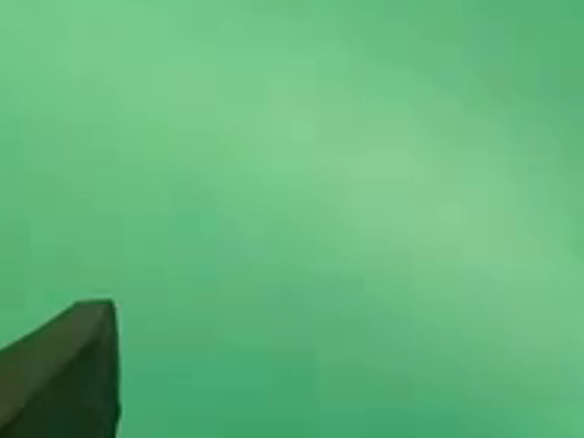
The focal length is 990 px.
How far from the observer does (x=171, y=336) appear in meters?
0.208

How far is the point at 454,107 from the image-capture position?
0.211 m

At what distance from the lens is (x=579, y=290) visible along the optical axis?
198 mm

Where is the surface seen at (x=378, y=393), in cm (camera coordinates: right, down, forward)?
(1.7, 3.5, 19.9)

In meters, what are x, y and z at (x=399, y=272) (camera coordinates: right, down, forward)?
(0.022, 0.011, 0.204)

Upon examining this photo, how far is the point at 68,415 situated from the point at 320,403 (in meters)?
0.118

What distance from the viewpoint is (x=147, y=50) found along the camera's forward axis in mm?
225

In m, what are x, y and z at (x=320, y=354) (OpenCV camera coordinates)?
(0.006, 0.027, 0.203)

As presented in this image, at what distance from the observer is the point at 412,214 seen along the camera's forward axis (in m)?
0.207

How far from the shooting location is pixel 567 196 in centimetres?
20.3

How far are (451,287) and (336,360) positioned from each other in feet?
0.091

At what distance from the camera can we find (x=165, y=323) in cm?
20.9

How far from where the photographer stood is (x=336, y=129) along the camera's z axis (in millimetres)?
214

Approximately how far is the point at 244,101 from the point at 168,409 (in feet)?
0.223

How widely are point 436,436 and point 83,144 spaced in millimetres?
99

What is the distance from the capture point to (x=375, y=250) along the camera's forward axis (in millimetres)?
206

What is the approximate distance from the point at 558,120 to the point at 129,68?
95mm
